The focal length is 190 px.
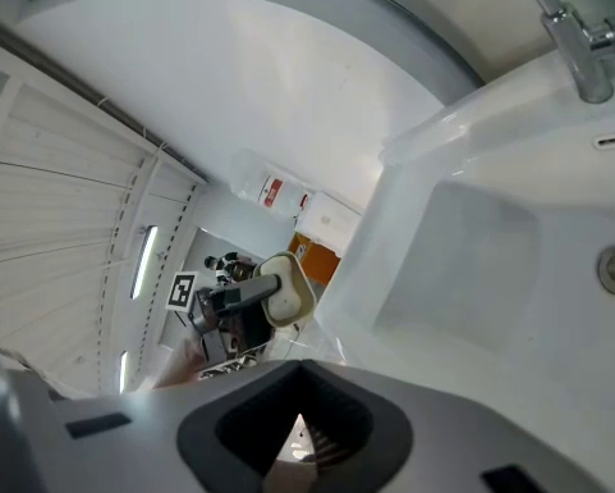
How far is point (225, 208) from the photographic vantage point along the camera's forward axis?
377.5cm

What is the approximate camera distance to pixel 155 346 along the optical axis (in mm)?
4070

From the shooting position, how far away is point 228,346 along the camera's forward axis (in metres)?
0.24

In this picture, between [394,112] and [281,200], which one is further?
[281,200]

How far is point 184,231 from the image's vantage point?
3.90 metres

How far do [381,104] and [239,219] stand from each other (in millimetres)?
3739

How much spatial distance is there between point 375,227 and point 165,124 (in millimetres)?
1810

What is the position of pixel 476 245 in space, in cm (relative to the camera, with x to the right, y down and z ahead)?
(28.0, -0.8, 26.6)

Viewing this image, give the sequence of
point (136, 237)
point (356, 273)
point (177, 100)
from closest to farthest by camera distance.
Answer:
1. point (356, 273)
2. point (177, 100)
3. point (136, 237)

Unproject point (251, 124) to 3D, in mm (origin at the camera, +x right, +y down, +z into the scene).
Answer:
(-248, -556, 790)

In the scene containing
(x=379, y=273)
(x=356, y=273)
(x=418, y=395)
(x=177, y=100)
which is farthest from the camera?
(x=177, y=100)

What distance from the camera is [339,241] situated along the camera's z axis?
1.31 metres

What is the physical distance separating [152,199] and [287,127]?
3.04 m

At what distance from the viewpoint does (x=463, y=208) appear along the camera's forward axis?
29.4cm

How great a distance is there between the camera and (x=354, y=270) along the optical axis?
1.555 ft

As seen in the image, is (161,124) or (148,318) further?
(148,318)

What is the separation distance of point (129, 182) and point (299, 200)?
91.76 inches

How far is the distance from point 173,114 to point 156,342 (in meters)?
5.74

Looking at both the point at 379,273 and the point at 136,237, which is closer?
the point at 379,273

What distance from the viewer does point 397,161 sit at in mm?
498

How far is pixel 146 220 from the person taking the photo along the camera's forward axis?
8.562 ft

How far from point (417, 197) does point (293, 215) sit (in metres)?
1.06

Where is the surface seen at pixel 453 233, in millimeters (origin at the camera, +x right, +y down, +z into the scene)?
(253, -27, 295)
